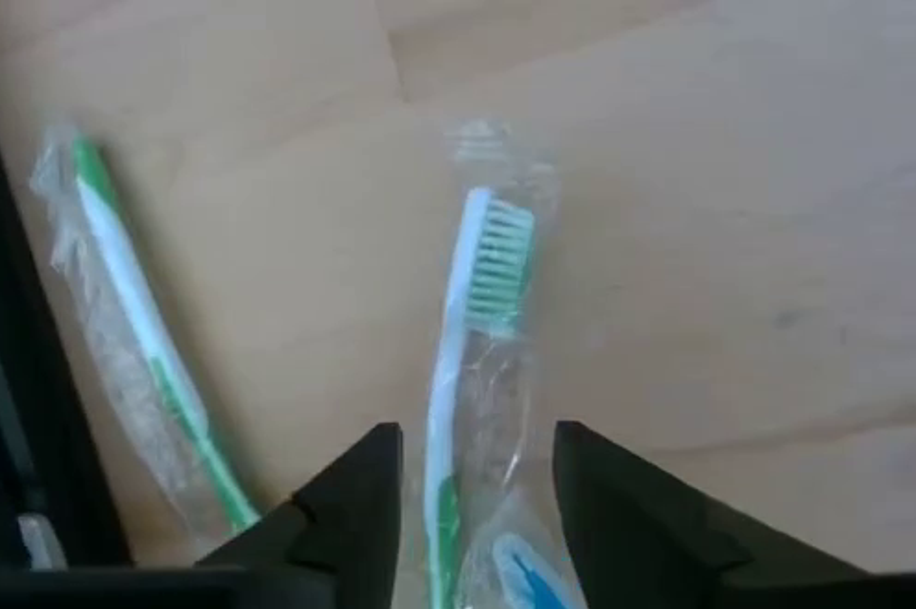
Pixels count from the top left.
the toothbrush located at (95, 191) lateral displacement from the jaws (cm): left 9.3
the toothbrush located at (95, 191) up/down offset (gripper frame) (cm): up 3.9
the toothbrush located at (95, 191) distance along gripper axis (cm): 5.8
